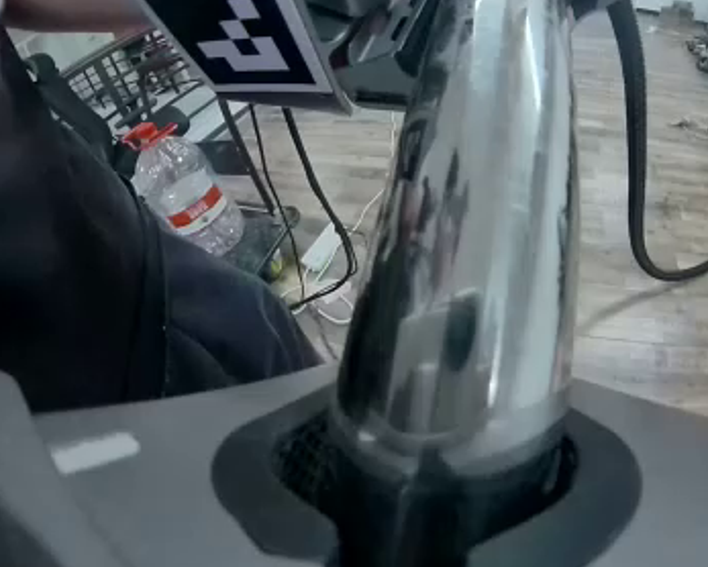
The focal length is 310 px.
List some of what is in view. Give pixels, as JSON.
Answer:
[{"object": "wand", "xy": [476, 209]}]

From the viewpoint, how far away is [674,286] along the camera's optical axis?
735 millimetres

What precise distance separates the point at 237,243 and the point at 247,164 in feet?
1.112

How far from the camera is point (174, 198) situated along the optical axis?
3.220ft

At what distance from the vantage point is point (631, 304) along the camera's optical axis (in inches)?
30.65

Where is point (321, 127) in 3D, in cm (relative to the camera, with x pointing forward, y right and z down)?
(193.3, -25.8, -102.7)

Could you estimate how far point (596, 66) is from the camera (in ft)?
5.283

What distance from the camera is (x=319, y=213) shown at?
1448mm

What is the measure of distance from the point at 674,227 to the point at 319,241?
1.508m

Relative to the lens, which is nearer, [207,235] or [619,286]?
[619,286]

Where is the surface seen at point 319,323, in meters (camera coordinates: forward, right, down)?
(1.116, -0.121, 0.138)

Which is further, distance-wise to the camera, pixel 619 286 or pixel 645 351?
pixel 619 286

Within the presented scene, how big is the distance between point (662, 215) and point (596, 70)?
173.4 cm

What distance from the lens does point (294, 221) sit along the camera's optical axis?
4.009 feet

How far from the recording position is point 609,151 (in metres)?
1.128

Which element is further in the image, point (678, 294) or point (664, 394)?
point (678, 294)

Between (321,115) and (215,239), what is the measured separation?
1.374m

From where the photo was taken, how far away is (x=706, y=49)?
3.712 feet
